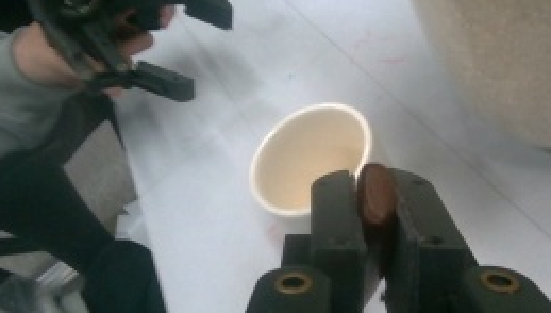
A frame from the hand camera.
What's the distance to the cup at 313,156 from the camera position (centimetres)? 24.9 centimetres.
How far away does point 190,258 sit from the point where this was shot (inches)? 12.6 inches.
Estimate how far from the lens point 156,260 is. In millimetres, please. 336 millimetres.
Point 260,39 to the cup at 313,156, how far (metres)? 0.210 metres.
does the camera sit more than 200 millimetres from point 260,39 Yes.
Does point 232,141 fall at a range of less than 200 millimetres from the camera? No.
